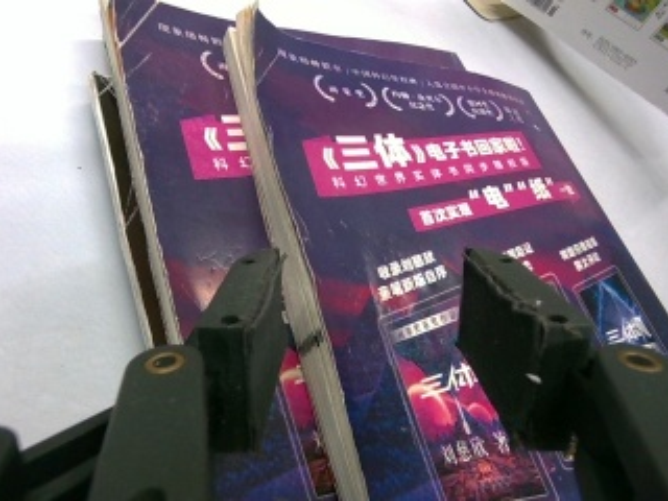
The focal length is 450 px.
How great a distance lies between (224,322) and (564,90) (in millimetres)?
345

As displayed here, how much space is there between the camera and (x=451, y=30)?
0.30 metres

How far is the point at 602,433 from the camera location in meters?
0.06

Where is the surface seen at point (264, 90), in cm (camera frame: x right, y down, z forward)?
(-2.6, -5.9, 16.9)

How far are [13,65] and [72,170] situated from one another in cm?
4.7

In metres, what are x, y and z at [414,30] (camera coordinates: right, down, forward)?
(0.050, -0.137, 0.281)

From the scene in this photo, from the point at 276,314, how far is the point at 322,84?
5.02 inches

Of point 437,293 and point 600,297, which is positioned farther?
point 600,297

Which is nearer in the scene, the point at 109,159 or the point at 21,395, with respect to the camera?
the point at 21,395

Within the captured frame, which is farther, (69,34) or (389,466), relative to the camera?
(69,34)

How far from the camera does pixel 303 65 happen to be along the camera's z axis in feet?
0.61

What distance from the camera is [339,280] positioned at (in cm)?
14.3

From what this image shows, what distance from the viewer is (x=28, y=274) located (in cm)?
12.8

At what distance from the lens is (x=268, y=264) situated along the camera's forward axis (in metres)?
0.09

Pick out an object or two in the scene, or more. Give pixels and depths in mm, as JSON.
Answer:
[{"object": "purple books", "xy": [395, 209], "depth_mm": 169}]

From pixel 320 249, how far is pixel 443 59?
0.543 feet

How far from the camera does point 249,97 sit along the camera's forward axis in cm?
16.7

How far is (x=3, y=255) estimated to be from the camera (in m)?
0.13
